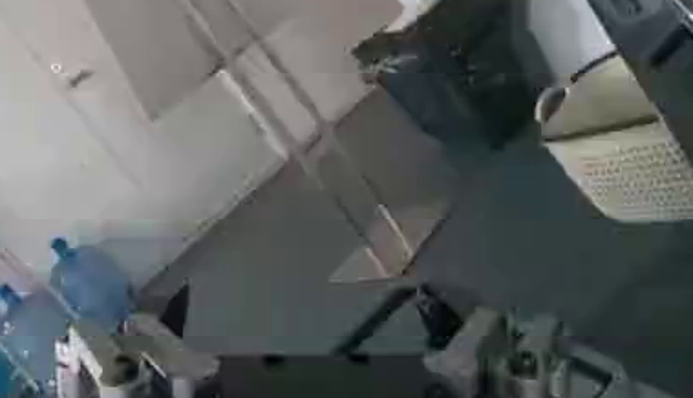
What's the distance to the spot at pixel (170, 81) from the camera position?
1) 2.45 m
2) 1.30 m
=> 2
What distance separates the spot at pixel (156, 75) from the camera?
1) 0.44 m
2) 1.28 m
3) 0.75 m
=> 2
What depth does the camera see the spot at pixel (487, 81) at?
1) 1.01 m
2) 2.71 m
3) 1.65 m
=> 3
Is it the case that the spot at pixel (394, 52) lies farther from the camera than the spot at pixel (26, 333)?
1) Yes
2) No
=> 2
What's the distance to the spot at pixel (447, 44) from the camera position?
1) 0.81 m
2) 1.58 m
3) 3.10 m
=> 2
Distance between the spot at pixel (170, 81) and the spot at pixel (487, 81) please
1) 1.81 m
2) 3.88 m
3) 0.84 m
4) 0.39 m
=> 3
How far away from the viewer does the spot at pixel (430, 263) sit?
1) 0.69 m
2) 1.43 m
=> 2
